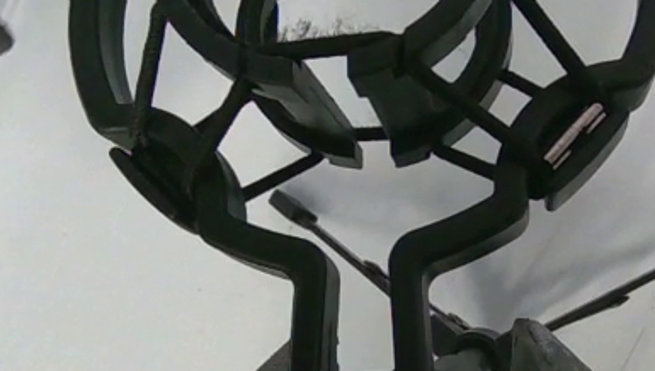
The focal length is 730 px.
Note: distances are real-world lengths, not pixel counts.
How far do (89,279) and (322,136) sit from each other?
26.5 centimetres

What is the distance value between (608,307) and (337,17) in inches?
6.86

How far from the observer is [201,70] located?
1.167 ft

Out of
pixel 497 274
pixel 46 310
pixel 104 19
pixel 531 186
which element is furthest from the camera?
pixel 46 310

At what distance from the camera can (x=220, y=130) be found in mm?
118

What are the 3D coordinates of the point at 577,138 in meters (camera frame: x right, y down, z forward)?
(0.035, -0.007, 0.100)

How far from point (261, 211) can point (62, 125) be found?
0.362ft

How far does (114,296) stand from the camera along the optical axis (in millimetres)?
357

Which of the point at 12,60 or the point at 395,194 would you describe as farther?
the point at 12,60

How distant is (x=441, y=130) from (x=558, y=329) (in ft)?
0.678

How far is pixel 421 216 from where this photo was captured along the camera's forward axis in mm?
319

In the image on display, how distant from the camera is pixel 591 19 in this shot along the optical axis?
1.010 ft

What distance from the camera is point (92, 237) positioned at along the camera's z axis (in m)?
0.364

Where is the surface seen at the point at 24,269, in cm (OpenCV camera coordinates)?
(-14.4, 4.2, 37.3)

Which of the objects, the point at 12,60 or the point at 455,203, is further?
the point at 12,60

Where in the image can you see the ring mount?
(381,28)

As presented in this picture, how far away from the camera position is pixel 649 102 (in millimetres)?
296

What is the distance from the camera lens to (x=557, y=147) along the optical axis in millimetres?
100
